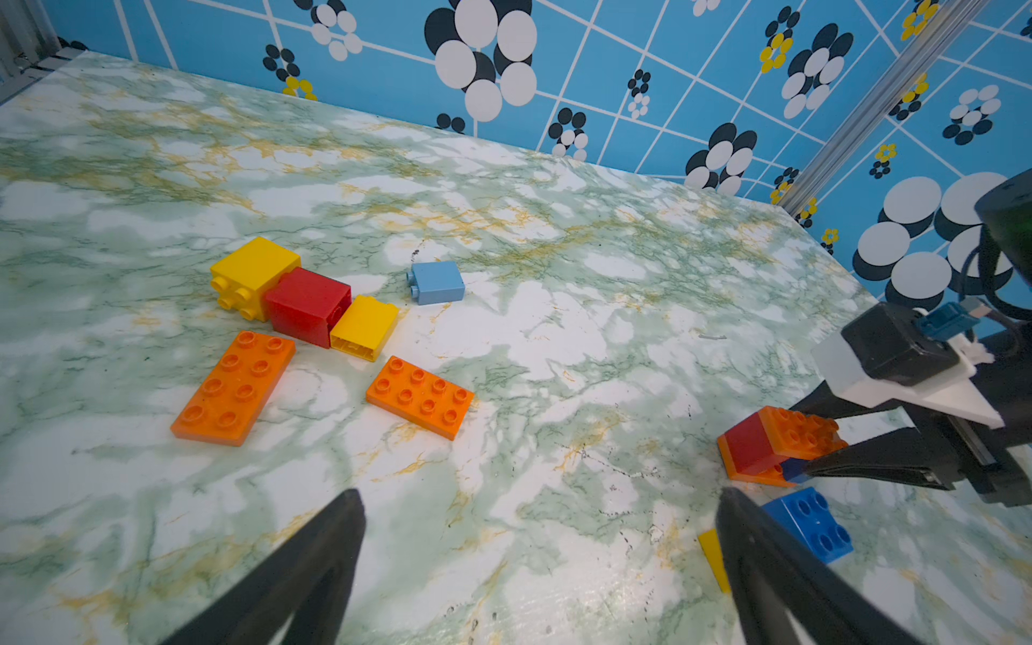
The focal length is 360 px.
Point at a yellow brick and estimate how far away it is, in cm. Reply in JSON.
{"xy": [253, 269], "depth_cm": 24.1}
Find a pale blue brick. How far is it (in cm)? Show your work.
Location: (438, 282)
Edge pixels: (408, 284), (463, 281)
Size in pixels = √((463 - 408)² + (284 - 281)²) = 55 px
Actual size ≈ 4.6 cm
Depth = focal length × actual size / size in pixels = 360 × 4.6 / 55 = 30.1 cm
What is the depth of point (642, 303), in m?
0.410
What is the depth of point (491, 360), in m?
0.294
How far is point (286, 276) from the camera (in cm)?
24.8
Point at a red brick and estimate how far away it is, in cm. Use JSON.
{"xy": [308, 305], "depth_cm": 23.8}
